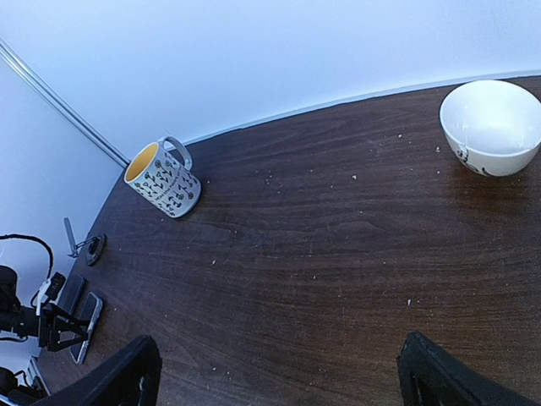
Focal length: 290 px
(1) A card covers exactly one half of the image, left or right. Which half must it be if the white bowl seen at (489, 117) is hidden?
Solution: right
(2) If the camera were rotated 180 degrees about its viewing axis, would the mug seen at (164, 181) appear to the right of the gripper?
Solution: yes
